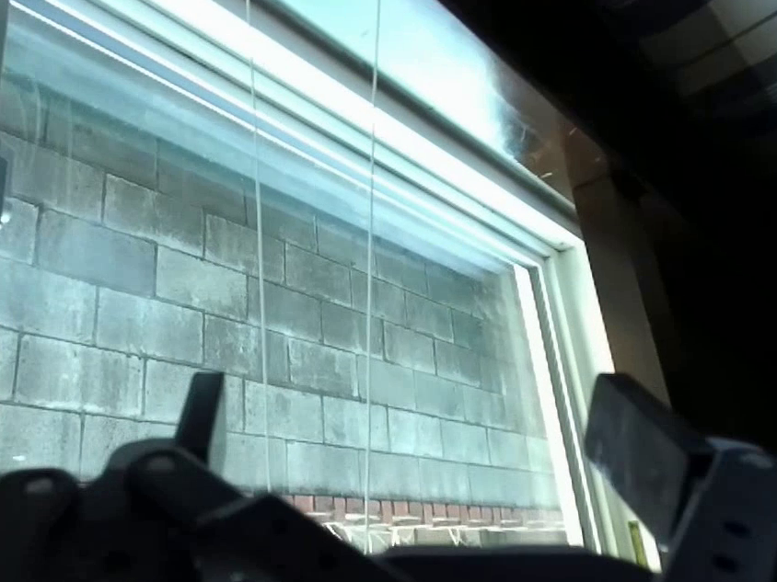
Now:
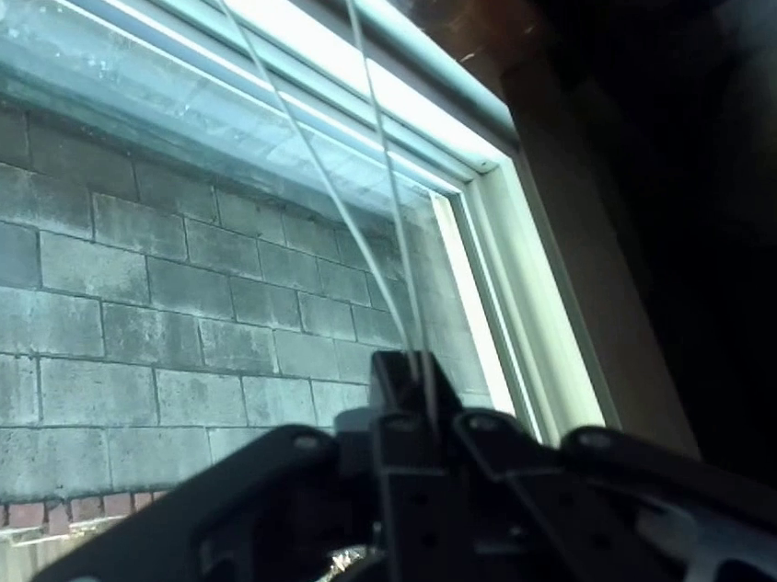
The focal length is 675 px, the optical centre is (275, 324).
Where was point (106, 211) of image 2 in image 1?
[217, 232]
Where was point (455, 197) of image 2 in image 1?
[533, 269]
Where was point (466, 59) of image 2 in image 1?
[546, 175]
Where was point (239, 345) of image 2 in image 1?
[323, 366]
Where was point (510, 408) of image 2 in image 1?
[561, 453]
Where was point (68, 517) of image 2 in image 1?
hidden
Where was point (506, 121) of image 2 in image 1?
[578, 219]
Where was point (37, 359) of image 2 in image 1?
[144, 359]
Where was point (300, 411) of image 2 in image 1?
[374, 435]
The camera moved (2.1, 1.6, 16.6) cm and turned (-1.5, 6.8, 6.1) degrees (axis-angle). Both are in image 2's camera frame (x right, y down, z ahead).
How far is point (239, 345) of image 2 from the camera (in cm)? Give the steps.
Match in image 1: (323, 366)
Lens distortion: small
Corrected for the turn = (323, 366) rotated by (1.5, -6.8, -6.1) degrees = (246, 347)
Shift in x = 246 - 239 = 7 px, too small to triangulate
Depth: about 248.8 cm
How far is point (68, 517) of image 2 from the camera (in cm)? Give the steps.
Match in image 1: hidden, so can't triangulate
Depth: about 177.5 cm
